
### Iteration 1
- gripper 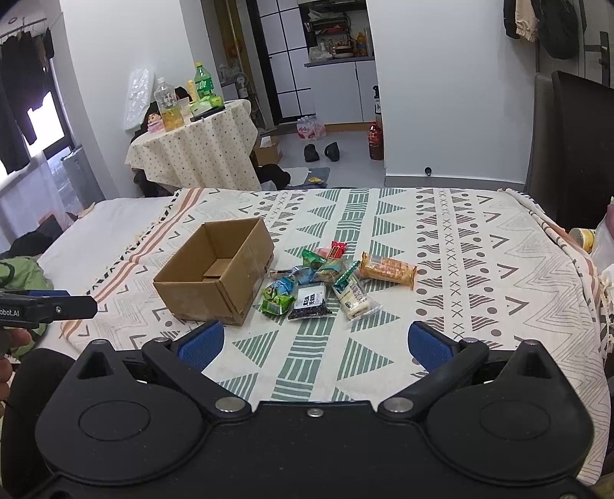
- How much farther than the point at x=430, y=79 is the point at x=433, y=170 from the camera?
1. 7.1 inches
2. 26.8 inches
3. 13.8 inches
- 3. 13.8 inches
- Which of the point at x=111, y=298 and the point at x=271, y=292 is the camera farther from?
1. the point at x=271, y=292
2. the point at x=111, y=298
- 2. the point at x=111, y=298
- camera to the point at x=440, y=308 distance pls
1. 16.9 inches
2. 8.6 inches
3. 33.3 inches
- 1. 16.9 inches

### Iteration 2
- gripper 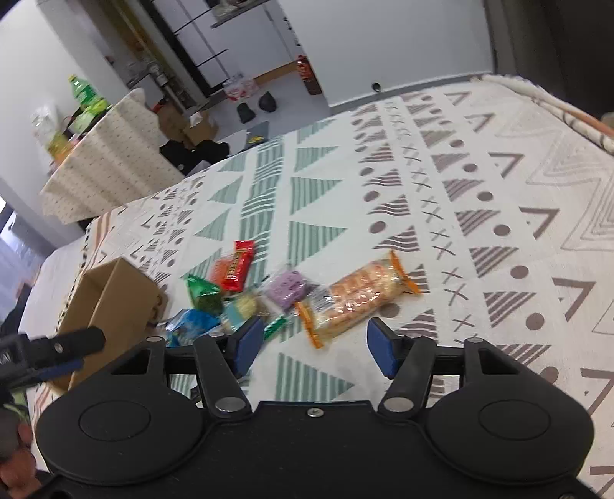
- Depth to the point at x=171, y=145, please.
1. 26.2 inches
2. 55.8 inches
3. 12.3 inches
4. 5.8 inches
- 2. 55.8 inches
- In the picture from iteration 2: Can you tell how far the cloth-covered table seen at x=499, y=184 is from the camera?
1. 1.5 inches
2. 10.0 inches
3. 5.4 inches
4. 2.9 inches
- 2. 10.0 inches
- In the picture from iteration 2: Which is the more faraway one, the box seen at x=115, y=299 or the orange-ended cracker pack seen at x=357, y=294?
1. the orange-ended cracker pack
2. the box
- 2. the box
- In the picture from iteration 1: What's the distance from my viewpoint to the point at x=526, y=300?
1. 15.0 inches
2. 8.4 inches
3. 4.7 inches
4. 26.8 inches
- 1. 15.0 inches
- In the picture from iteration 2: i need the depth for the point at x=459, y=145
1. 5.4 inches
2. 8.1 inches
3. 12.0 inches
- 3. 12.0 inches
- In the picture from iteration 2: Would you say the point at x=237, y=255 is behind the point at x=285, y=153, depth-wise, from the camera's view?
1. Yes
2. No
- 2. No
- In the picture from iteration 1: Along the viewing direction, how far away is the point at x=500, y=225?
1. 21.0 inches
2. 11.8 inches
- 1. 21.0 inches
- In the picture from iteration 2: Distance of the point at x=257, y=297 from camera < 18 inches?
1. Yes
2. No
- 1. Yes
